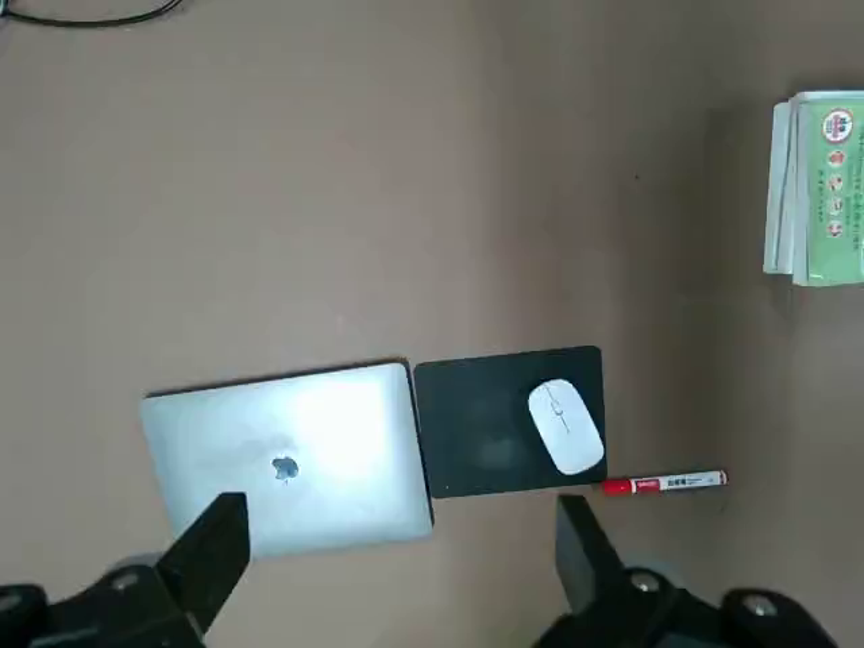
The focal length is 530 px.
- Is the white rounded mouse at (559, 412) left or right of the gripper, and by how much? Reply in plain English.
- Approximately 5 inches right.
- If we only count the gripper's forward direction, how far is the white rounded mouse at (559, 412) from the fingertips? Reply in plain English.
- 16 inches more.
